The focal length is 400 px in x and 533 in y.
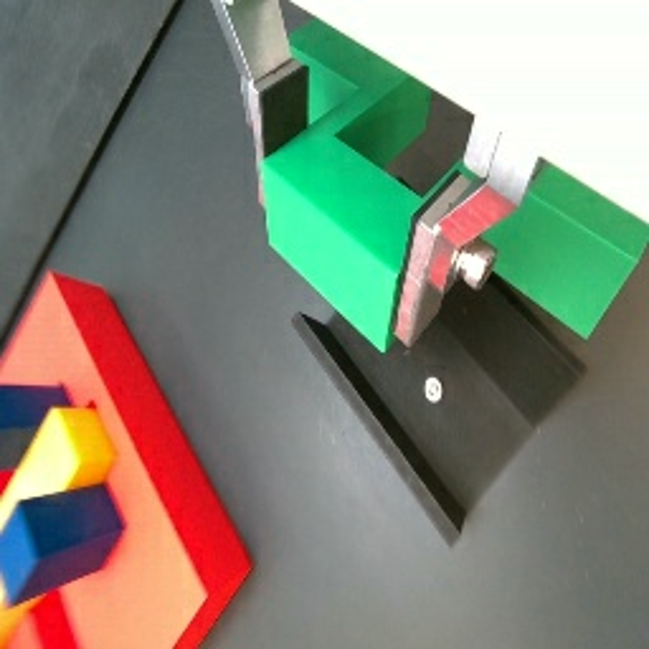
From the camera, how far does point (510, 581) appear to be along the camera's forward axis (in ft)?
0.701

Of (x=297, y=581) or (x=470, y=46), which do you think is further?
(x=297, y=581)

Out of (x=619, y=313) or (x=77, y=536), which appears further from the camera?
(x=77, y=536)

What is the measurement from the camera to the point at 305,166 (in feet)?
0.497

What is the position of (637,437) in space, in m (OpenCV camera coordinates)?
(0.162, 0.042, 0.199)

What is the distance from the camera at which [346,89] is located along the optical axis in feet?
0.610

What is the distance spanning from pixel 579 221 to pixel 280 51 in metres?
0.116

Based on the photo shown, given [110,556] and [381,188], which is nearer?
[381,188]

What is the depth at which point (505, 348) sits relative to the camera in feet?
0.677

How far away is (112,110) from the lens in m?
0.373

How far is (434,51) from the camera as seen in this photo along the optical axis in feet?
0.238

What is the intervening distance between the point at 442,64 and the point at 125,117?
1.272 feet

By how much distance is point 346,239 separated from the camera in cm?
13.5

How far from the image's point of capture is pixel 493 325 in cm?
20.6

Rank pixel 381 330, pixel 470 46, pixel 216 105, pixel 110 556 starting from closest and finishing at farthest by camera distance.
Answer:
1. pixel 470 46
2. pixel 381 330
3. pixel 110 556
4. pixel 216 105

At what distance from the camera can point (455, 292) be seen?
0.219 metres

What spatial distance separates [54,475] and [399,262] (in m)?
0.242

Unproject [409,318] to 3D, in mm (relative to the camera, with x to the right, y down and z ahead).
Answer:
(30, -2, 129)

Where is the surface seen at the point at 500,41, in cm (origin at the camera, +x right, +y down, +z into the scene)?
(3.0, -3.4, 6.3)

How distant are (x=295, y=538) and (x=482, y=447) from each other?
0.424ft

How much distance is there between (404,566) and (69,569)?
0.652ft

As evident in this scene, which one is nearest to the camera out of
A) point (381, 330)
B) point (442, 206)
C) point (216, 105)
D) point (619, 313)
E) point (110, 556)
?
point (442, 206)

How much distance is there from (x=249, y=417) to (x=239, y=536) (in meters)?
0.064
